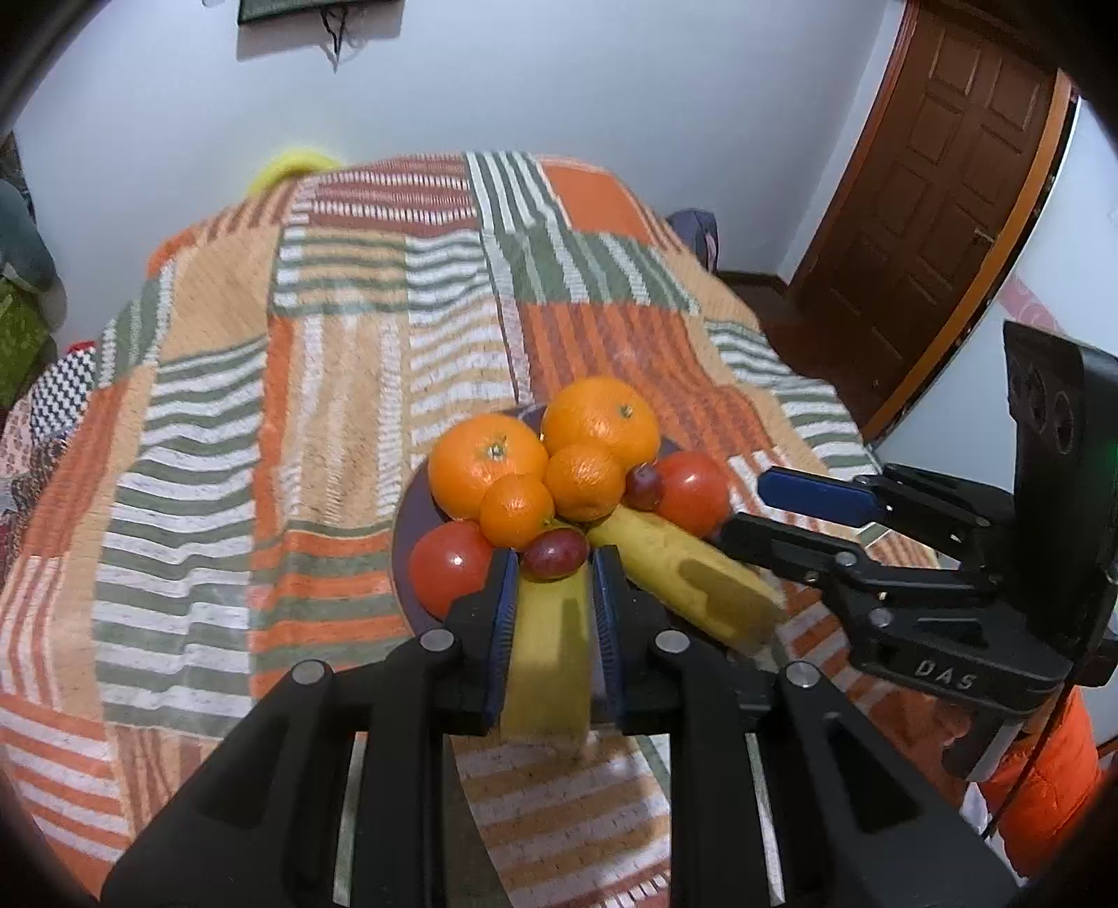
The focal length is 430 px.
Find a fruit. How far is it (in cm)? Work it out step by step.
Pixel: (483, 449)
Opposite edges: (431, 493), (532, 430)
Apparent size = √((532 − 431)² + (493 − 430)²) = 119 px
Real size ≈ 6.0 cm
Depth = focal length × real size / apparent size = 430 × 6.0 / 119 = 21.7 cm
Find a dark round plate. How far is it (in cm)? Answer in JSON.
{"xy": [417, 515], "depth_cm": 21.4}
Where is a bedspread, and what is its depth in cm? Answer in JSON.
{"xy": [207, 474], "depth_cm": 21.8}
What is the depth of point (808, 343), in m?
1.690
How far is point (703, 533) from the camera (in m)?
0.217
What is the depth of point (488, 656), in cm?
7.6
